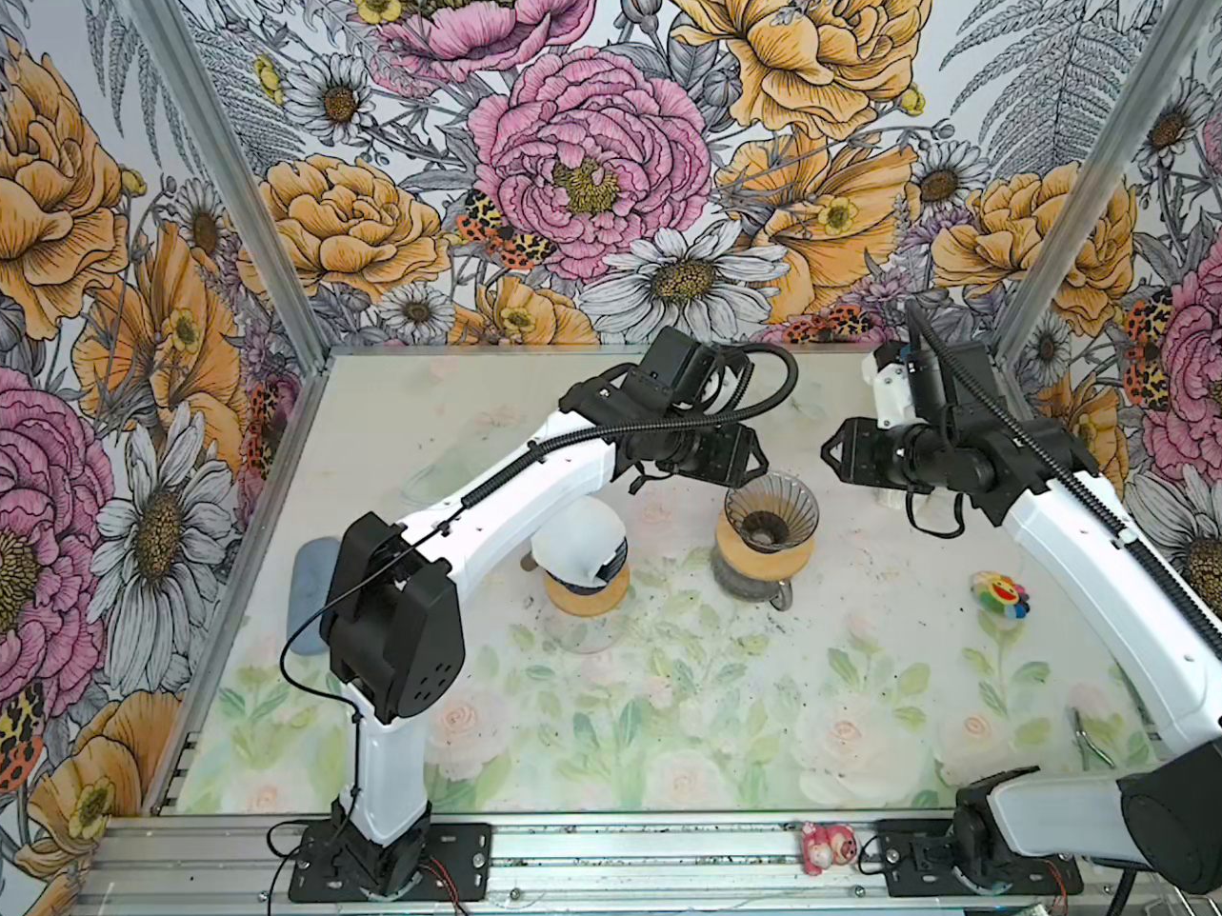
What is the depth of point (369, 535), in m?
0.500
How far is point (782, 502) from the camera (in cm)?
88.7
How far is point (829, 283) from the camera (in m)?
1.180
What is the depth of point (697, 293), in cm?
119.6
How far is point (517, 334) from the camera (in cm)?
126.7
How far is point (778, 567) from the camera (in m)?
0.874
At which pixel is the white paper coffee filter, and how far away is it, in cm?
(590, 531), 80.7 cm
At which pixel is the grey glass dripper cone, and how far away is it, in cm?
(777, 512), 89.5 cm
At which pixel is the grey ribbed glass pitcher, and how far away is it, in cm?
(738, 584), 92.6 cm
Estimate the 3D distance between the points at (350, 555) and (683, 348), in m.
0.328
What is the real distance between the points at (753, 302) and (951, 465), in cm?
67.8
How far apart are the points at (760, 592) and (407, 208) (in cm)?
74.4
